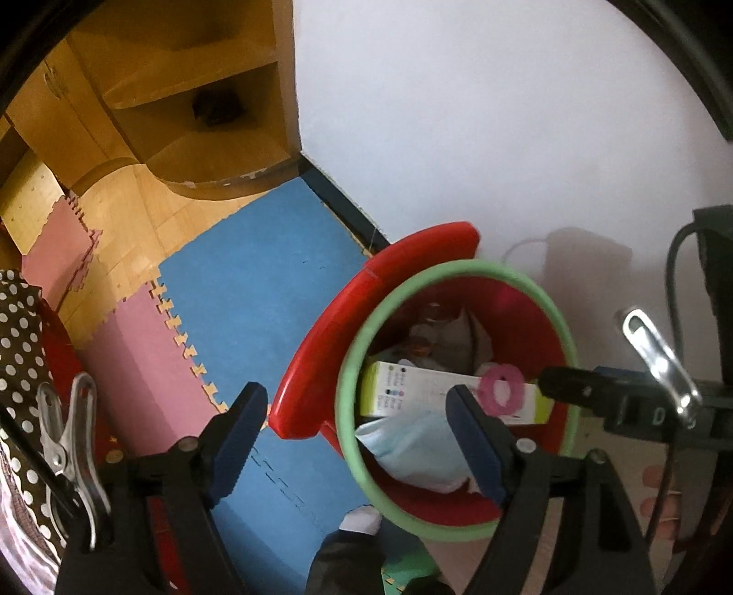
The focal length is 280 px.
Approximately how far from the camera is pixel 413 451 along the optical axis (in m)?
0.188

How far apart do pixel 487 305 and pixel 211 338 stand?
2.144 ft

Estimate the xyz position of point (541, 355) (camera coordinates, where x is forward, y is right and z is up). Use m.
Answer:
(0.265, 0.209, -0.049)

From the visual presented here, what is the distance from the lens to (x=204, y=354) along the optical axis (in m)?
0.657

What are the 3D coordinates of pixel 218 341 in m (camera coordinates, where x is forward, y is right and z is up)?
(0.669, -0.357, -0.076)

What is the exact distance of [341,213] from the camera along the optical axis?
75.6cm

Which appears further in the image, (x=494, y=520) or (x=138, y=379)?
(x=138, y=379)

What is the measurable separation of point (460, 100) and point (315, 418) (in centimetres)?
39.4

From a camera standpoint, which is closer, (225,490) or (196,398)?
(225,490)

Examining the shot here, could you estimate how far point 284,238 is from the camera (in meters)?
0.748

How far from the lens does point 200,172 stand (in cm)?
66.7

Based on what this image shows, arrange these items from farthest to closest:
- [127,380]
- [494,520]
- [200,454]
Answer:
[127,380]
[494,520]
[200,454]

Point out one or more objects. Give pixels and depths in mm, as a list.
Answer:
- light blue face mask (412, 450): 187 mm
- blue foam mat (257, 293): 706 mm

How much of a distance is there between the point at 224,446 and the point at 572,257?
1.253 ft

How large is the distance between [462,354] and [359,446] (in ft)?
0.581

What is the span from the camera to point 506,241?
0.356m

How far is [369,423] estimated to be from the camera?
195mm

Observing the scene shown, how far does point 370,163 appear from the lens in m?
0.501
